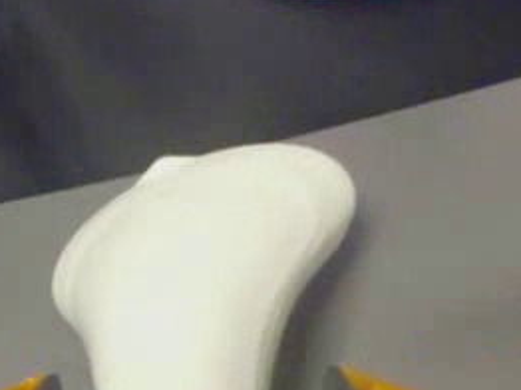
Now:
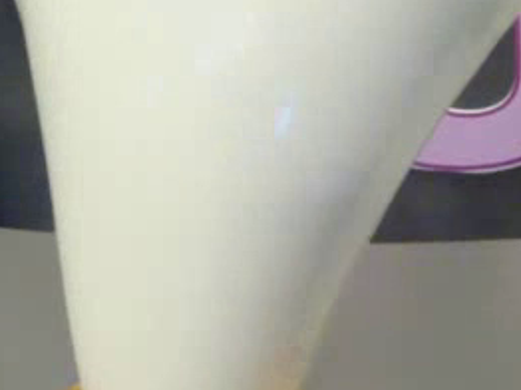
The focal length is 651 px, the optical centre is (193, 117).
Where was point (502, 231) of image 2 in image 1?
[458, 69]
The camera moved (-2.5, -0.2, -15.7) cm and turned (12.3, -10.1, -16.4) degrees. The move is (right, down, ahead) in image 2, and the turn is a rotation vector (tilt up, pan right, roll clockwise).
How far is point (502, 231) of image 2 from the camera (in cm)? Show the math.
Match in image 1: (458, 69)
Lens distortion: too large to triangulate
Estimated depth ≈ 60.5 cm
